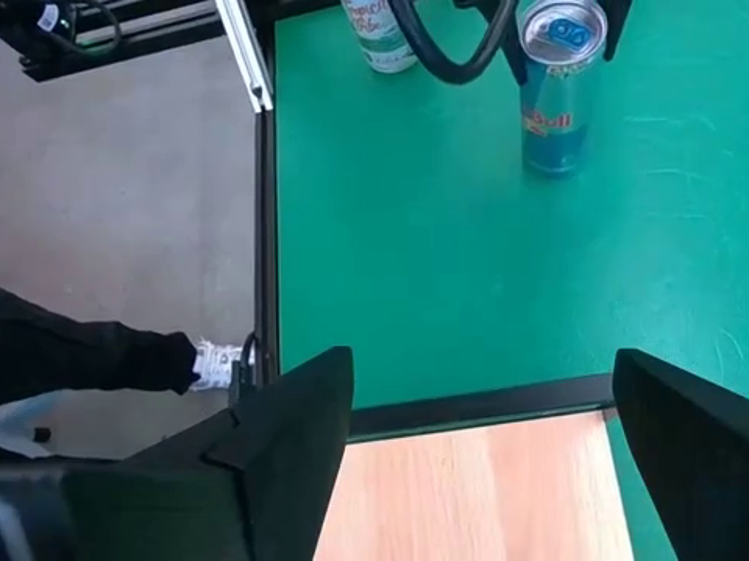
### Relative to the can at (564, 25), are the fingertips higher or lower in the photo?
lower

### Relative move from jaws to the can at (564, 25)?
right: 0.065m / up: 0.095m / forward: 0.241m

